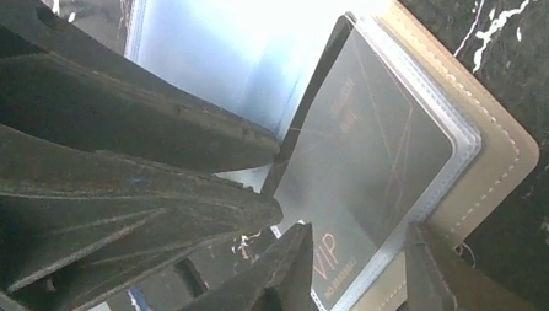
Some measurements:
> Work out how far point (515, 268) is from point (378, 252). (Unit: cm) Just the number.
4.1
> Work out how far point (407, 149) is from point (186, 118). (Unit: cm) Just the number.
7.4
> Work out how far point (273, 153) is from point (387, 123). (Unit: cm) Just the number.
5.6
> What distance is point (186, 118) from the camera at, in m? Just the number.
0.177
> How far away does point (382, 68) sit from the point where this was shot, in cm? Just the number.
14.0
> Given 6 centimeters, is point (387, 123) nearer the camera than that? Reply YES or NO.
NO.
